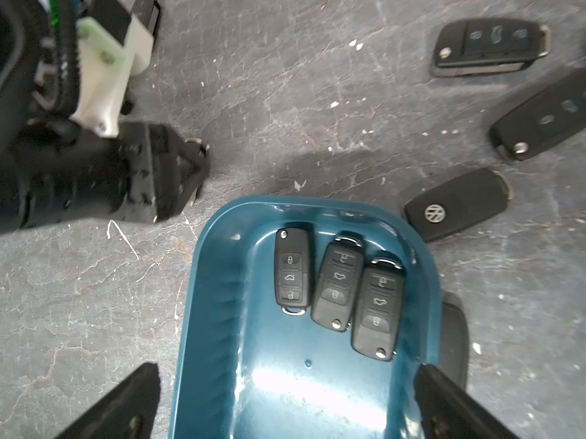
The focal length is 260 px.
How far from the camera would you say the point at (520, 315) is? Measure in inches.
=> Its depth is about 7.2 in.
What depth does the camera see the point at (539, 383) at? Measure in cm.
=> The camera is 17.6 cm from the point at (539, 383).
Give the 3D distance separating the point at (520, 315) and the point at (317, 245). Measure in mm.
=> 150 mm
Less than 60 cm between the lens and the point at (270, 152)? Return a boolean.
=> True
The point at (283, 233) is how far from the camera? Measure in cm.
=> About 22.5 cm.
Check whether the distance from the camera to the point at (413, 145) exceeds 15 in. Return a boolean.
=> False
